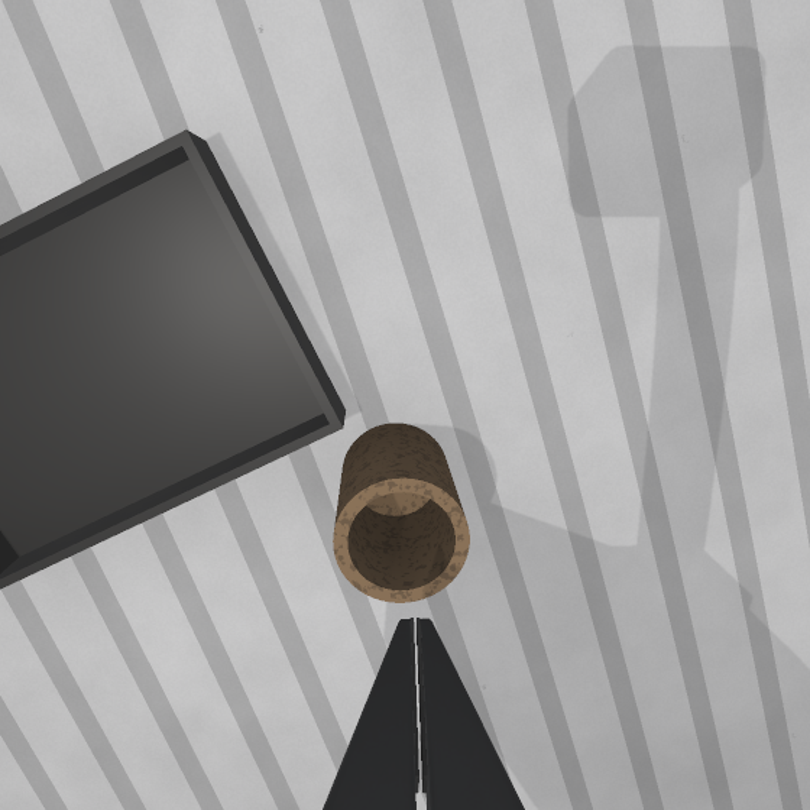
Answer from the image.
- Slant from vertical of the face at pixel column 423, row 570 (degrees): 0°
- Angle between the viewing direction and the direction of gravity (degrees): 15°
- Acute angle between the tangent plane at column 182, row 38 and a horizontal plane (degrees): 0°
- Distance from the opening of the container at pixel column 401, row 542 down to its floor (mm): 46 mm
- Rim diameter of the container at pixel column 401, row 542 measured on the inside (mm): 28 mm
